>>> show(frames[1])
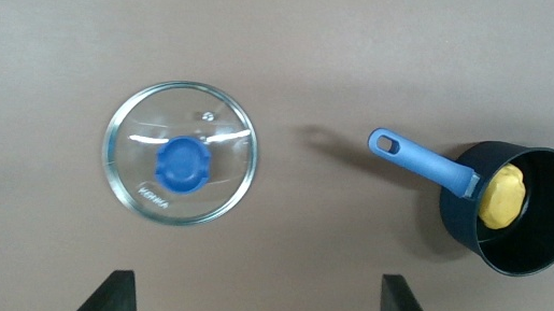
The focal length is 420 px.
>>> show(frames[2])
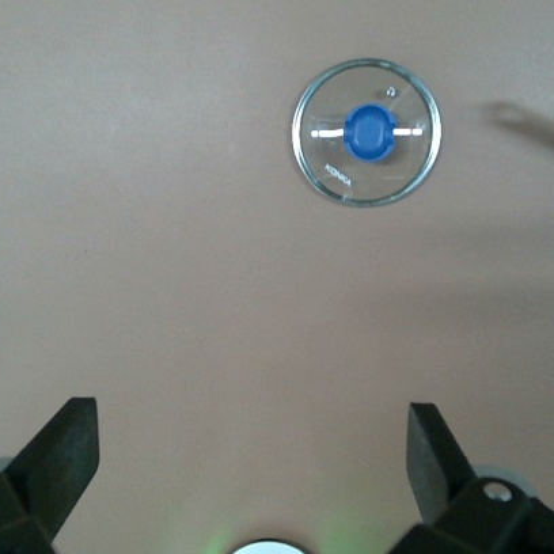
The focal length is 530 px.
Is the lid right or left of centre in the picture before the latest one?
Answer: left
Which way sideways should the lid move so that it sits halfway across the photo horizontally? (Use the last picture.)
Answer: left
